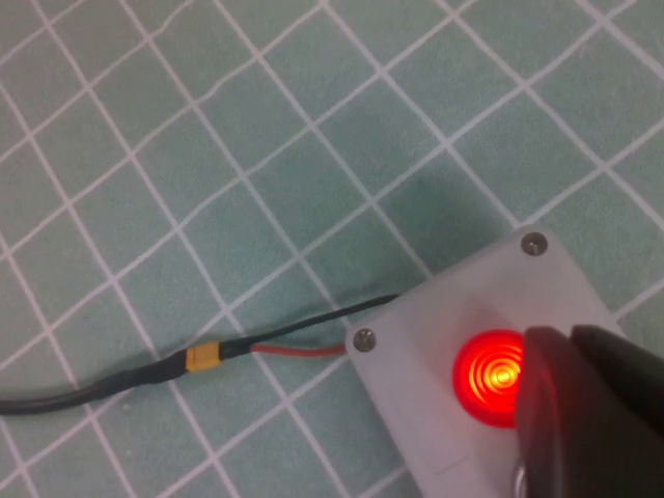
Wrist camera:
<question>For this image, is the spot at (x=238, y=87) less than 500 millimetres away from the camera?</question>
<answer>Yes.</answer>
<question>Which of the spot at (x=569, y=270) and the spot at (x=118, y=450) is the camera farther from?</question>
<answer>The spot at (x=118, y=450).</answer>
<question>Depth to the spot at (x=370, y=260), please. Use millimetres.</question>
<answer>271 millimetres.</answer>
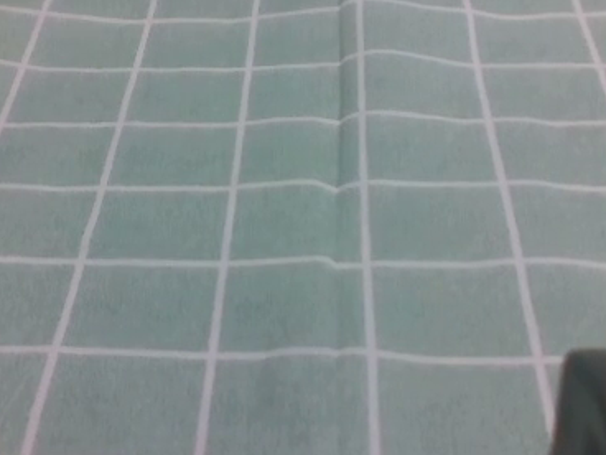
<question>For this image, is the spot at (x=480, y=381) less than 200 millimetres away from the camera?</question>
<answer>No.</answer>
<question>Which of the spot at (x=382, y=246) and the spot at (x=460, y=15) is the camera farther from?</question>
<answer>The spot at (x=460, y=15).</answer>
<question>Depth to the spot at (x=183, y=173), please. Use millimetres.</question>
<answer>360 millimetres.</answer>
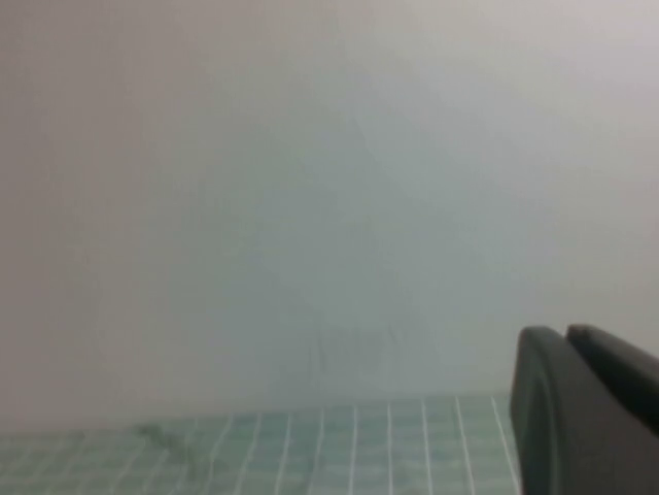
<question>For this image, is the spot at (x=594, y=84) less than 2000 millimetres away from the camera?</question>
<answer>Yes.</answer>
<question>Which of the spot at (x=277, y=432) and the spot at (x=612, y=19) is the camera farther from?</question>
<answer>The spot at (x=277, y=432).</answer>
<question>Depth to the spot at (x=547, y=62), please. Use millimetres.</question>
<answer>715 millimetres.</answer>
